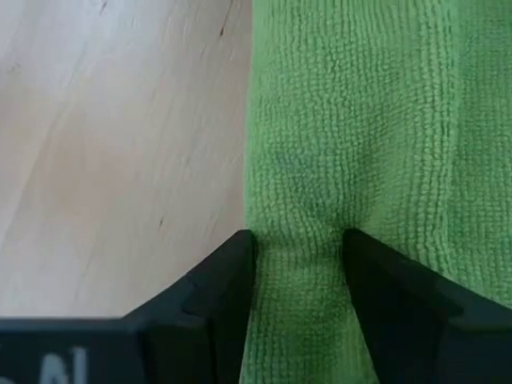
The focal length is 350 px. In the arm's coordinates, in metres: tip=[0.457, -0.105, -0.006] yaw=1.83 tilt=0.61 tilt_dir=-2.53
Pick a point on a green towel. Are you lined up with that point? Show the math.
Green towel: at (446, 112)
Spot straight below the gripper: (293, 251)
Error right in the image: about 0.046 m
Error up in the image: about 0.038 m
Image right, in the arm's axes = (cos(yaw), sin(yaw)) = (cos(1.83), sin(1.83)) = (-0.256, 0.967)
Image up, in the arm's axes = (-sin(yaw), cos(yaw)) = (-0.967, -0.256)
Move = error right * image right + error up * image up = 0.046 * (-0.256, 0.967) + 0.038 * (-0.967, -0.256) = (-0.049, 0.035) m
New position = tip + move = (0.457, -0.105) + (-0.049, 0.035) = (0.408, -0.070) m
Length of the move = sqrt((-0.049)^2 + 0.035^2) = 0.060 m
Lined up (within 0.02 m)? 0.060 >= 0.02, so no
